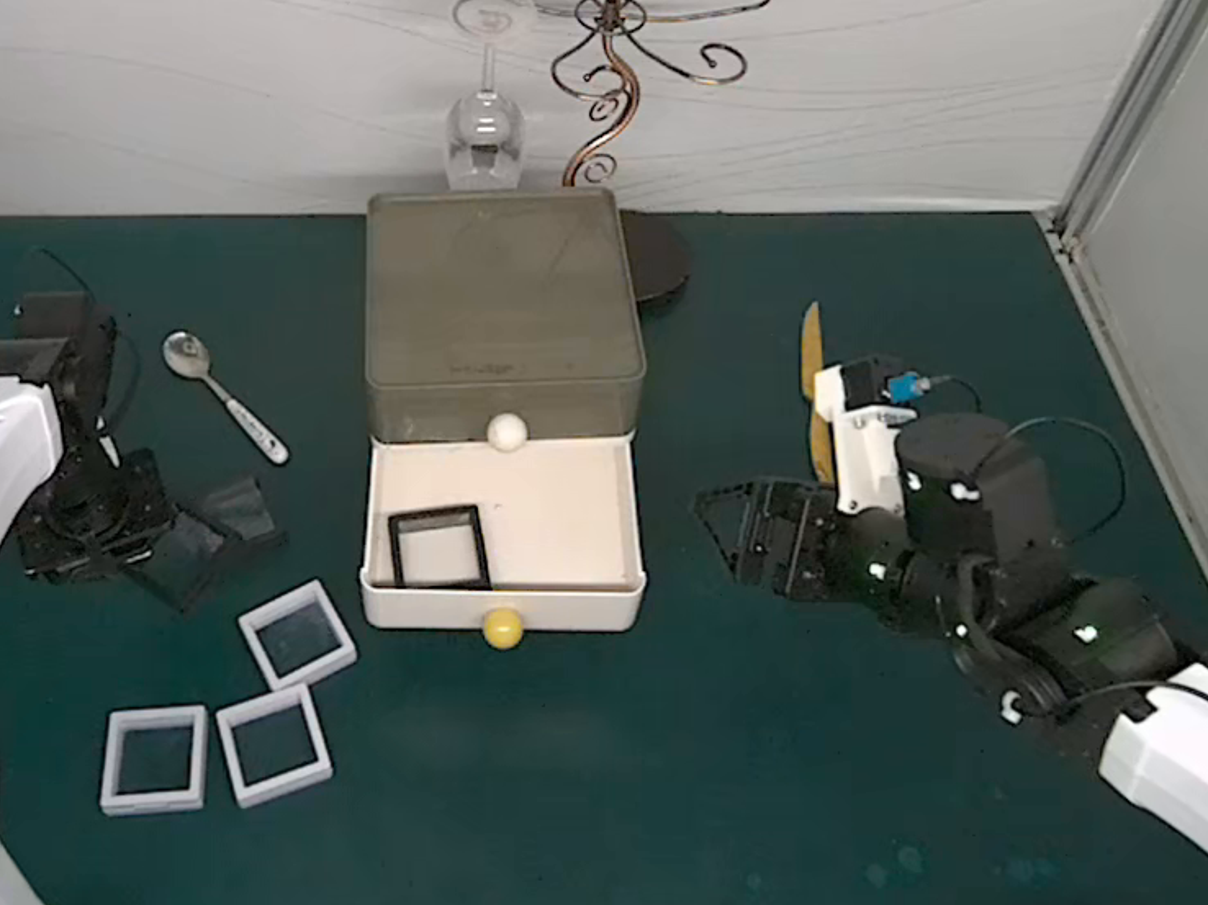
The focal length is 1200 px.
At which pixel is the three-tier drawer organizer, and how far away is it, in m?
(506, 373), 0.853 m
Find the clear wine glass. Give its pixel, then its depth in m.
(483, 130), 0.971 m
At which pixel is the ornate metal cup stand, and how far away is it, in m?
(594, 67), 0.869 m
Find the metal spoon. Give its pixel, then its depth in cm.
(182, 351), 110.9 cm
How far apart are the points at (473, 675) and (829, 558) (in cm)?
33.3
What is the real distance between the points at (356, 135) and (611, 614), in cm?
56.0
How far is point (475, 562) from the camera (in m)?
0.888
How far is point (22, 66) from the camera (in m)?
1.115
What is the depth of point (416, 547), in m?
0.905
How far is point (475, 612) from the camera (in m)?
0.854
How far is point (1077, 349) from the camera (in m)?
1.145
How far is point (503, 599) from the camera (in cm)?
84.3
